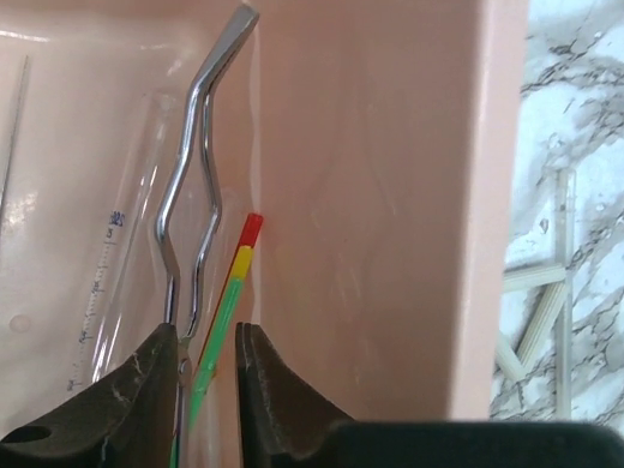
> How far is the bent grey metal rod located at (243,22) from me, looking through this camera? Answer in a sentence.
From where the picture was taken, the bent grey metal rod located at (243,22) is about 0.148 meters away.
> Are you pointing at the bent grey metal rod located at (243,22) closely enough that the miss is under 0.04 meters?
No.
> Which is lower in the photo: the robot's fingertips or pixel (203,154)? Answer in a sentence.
In the photo, the robot's fingertips appear lower than pixel (203,154).
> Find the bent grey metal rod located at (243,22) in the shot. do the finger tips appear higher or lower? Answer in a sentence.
The finger tips are lower in the shot.
